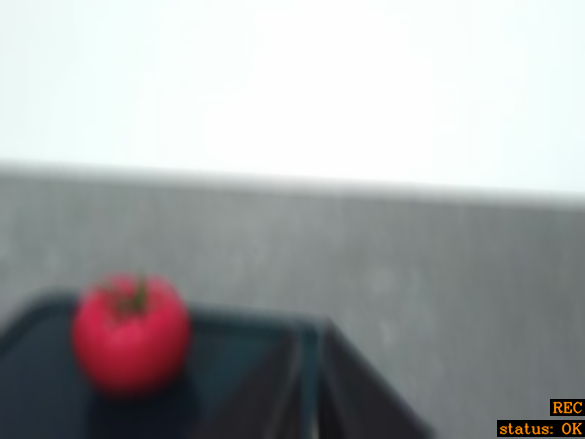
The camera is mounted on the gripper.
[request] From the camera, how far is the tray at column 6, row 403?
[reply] 18.3 inches.
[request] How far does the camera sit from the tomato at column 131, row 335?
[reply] 17.2 inches.
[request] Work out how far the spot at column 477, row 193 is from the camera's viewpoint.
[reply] 29.8 inches.
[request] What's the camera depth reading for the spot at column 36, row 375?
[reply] 19.3 inches.
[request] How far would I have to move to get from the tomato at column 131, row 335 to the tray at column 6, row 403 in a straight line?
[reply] 4.3 inches.
